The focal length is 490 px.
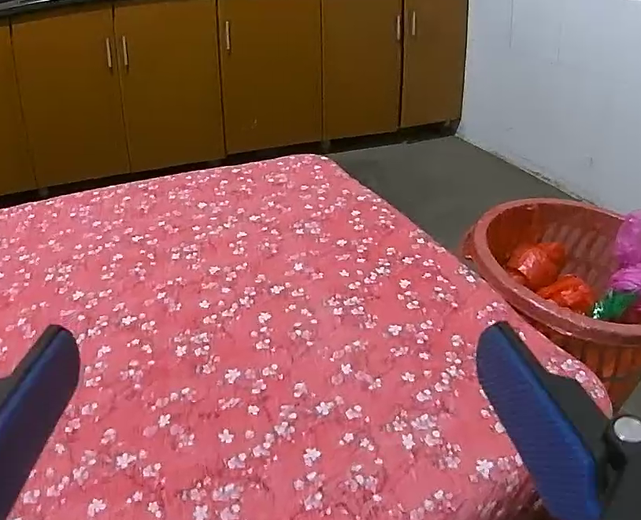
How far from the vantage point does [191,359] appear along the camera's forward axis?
13.52 inches

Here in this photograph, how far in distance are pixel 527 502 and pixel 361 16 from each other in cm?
186.4

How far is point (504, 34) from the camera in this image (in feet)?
5.821

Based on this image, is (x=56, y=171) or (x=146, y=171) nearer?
(x=56, y=171)

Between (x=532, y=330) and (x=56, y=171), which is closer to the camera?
(x=532, y=330)

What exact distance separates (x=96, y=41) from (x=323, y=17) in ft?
2.828

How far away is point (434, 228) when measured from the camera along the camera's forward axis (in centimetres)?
151.3

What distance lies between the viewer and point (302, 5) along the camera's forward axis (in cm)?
163.9

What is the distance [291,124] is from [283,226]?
1.463m

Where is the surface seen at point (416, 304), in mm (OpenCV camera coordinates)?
(80, 39, 401)

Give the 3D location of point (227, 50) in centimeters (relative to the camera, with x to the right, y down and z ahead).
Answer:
(-33.3, -76.0, 162.2)

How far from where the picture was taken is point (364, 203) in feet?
1.835

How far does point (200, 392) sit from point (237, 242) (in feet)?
0.660

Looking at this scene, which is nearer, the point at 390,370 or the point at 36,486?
the point at 36,486

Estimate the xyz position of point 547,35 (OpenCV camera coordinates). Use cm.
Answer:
(89.9, -82.8, 157.1)

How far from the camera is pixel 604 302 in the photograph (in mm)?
466

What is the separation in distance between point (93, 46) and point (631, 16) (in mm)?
1841

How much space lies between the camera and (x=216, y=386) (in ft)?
1.057

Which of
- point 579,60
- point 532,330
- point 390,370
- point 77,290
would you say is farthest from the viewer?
point 579,60

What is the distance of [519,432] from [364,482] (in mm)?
190

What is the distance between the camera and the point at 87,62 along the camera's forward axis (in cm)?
143.3

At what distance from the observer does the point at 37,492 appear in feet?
0.757

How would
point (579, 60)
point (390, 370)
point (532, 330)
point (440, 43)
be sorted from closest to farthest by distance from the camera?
point (390, 370) < point (532, 330) < point (579, 60) < point (440, 43)
